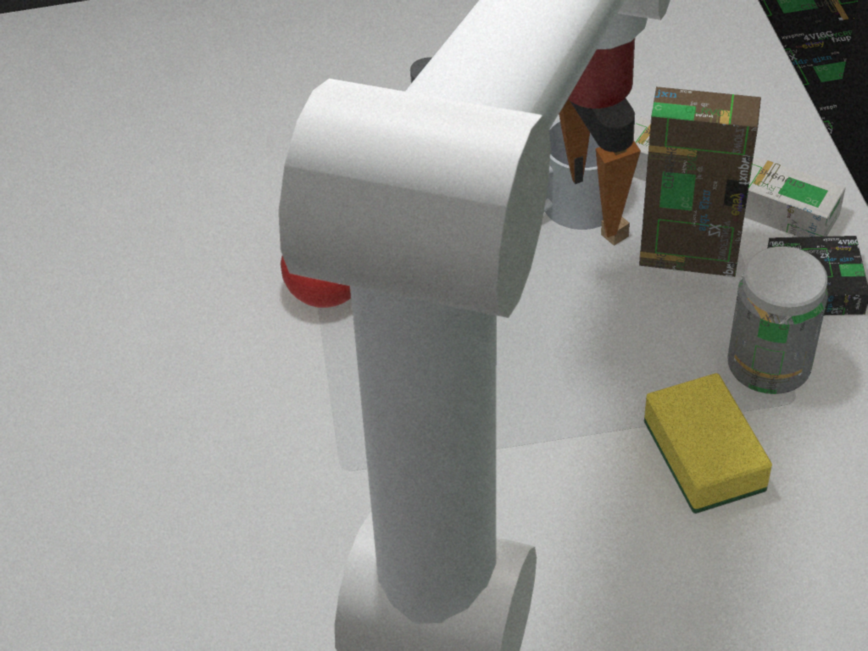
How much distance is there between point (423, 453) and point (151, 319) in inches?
25.37

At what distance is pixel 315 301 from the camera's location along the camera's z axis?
137.3cm

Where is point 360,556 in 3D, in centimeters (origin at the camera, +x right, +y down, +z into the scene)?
(-4.5, 14.2, 95.4)

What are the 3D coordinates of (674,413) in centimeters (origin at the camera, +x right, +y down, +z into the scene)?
(19.6, 7.2, 126.5)

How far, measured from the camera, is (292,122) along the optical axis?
1572mm

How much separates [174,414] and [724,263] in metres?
0.51

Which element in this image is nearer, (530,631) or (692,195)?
(530,631)

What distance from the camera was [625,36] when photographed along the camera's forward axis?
1.10m

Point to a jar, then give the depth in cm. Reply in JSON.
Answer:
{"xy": [777, 319], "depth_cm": 124.4}

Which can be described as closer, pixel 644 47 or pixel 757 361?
pixel 757 361

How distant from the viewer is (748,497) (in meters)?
1.25

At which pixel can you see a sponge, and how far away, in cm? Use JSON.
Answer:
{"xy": [707, 442], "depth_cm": 124.4}

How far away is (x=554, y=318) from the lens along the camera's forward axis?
138.7 centimetres

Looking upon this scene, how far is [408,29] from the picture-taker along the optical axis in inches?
65.38

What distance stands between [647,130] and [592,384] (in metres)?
0.29

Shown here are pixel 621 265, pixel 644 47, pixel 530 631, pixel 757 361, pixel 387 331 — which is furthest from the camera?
pixel 644 47

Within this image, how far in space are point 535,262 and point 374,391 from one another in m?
0.65

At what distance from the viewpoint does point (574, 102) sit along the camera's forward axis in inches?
46.20

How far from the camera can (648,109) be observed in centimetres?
156.0
